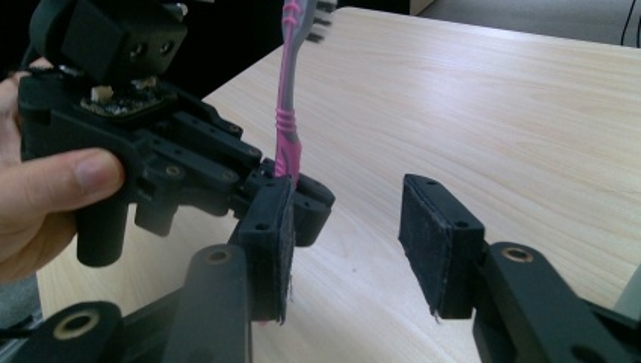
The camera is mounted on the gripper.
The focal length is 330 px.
Give me the depth of the point at (486, 301). 0.07 m
0.09 m: is the point at (499, 269) farther than that from the camera? no
How far would I have to move to get from the point at (281, 338) to the point at (576, 136) in a straight line? 0.30 m
The point at (23, 112) or the point at (563, 89): which one is farther away from the camera? the point at (563, 89)
The point at (281, 338): less than 0.1 m from camera? no
Give the depth of the point at (605, 292) relative to the camera. 0.20 m
Compute the depth of the point at (576, 136) in camera coordinates. 0.29 m
